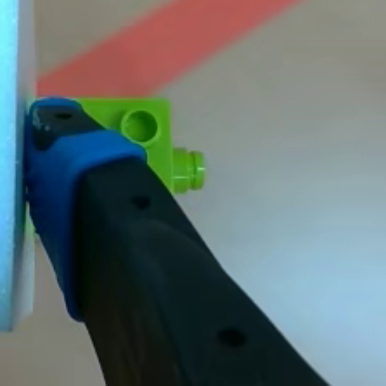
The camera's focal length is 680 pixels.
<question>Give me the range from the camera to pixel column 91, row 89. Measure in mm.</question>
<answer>190</answer>
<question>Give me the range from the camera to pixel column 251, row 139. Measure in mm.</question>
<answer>201</answer>
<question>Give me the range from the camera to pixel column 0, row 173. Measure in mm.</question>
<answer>86</answer>
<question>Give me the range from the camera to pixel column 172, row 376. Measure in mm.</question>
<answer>66</answer>
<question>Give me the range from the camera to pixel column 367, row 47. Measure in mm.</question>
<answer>215</answer>
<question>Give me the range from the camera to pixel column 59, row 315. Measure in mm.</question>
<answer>179</answer>
